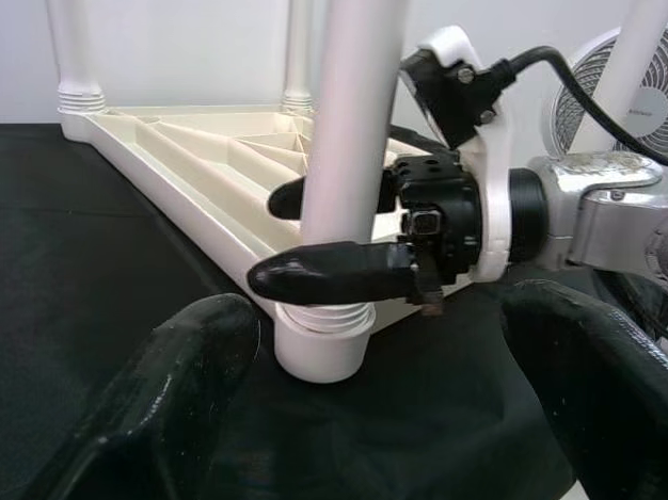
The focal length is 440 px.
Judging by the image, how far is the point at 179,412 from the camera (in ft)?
0.207

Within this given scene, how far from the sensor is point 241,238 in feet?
1.012

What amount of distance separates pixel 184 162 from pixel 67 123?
0.489 feet

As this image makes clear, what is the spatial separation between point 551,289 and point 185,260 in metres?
0.237

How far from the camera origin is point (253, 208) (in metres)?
0.327

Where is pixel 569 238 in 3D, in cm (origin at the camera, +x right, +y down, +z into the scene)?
(10.8, -0.5, 19.5)

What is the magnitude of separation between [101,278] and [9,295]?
0.140 feet

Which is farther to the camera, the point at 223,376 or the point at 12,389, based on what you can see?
the point at 12,389

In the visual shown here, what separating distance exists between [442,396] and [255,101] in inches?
20.73

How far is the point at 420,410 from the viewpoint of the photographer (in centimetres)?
20.6

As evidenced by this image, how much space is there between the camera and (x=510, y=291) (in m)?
0.097

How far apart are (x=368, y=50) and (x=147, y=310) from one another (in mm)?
168

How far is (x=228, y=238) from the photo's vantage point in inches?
10.58

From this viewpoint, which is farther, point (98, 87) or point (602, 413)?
point (98, 87)

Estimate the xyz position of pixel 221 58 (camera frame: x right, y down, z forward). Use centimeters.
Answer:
(-14.8, -25.3, 56.8)

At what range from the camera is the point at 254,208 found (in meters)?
0.326

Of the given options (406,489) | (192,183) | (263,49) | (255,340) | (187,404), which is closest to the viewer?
(187,404)

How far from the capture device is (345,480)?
0.165 m

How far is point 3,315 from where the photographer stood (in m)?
0.207

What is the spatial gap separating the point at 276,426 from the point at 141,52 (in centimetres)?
48.9

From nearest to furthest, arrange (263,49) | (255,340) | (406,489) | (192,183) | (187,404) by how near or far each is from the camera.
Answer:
(187,404) < (255,340) < (406,489) < (192,183) < (263,49)

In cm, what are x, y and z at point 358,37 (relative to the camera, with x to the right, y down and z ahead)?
(0.9, -7.8, 15.8)

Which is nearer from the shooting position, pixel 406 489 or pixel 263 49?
pixel 406 489
